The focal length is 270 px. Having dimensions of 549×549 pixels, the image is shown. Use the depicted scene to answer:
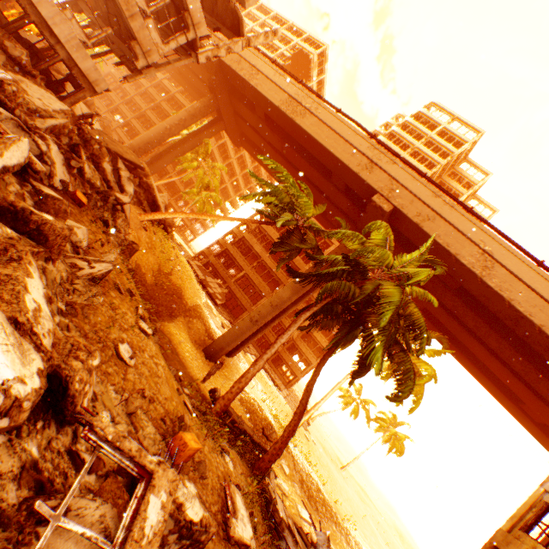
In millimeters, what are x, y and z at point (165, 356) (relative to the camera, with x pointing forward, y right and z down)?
(13109, -5223, 3912)

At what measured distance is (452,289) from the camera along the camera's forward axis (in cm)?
2083

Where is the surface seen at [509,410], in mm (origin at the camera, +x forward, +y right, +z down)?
(24281, 20753, 12027)

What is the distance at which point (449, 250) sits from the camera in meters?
18.3

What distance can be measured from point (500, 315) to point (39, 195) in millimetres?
23698

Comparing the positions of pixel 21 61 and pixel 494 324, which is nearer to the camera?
pixel 21 61

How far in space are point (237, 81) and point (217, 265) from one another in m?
21.8

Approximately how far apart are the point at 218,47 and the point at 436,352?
26194mm

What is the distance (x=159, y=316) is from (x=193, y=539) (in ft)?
52.3

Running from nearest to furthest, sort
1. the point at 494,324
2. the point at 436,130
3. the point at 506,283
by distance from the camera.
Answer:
the point at 506,283
the point at 494,324
the point at 436,130

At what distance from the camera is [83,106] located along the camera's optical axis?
85.9 ft

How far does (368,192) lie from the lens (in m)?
21.5

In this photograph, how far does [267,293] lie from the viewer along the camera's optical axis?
1441 inches

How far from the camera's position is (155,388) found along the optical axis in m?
6.04

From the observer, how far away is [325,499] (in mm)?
19703

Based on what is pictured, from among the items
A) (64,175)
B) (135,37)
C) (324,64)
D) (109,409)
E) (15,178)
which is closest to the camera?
(109,409)

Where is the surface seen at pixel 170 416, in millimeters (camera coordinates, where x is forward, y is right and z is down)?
(5957, -2262, 3081)

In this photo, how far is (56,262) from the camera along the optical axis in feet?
15.9

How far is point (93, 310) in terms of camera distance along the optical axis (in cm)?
559

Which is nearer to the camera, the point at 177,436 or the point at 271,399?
the point at 177,436

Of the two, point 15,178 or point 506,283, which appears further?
point 506,283

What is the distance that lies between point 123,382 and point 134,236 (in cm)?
1237

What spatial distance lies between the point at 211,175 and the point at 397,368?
3243cm
